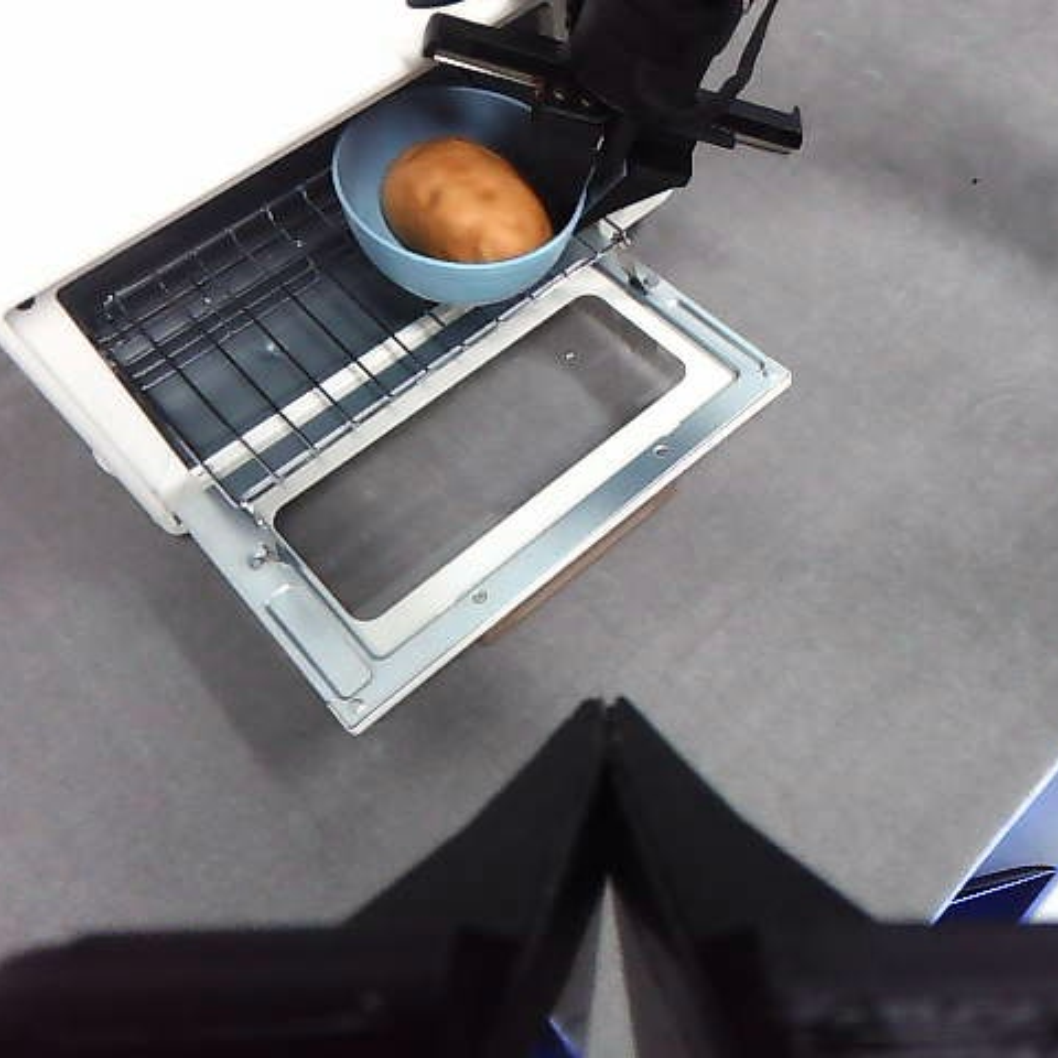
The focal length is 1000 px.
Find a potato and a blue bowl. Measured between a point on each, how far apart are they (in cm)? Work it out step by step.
Potato: at (459, 203), depth ≈ 47.6 cm
Blue bowl: at (419, 115), depth ≈ 50.0 cm
Offset across the image ≈ 5.6 cm
Depth offset = 50.0 − 47.6 = 2.4 cm
Total distance = √(offset across the image² + depth offset²) = √(5.6² + 2.4²) = 6.1 cm
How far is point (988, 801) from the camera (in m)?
0.470
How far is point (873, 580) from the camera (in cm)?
52.8
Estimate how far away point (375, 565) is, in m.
0.547
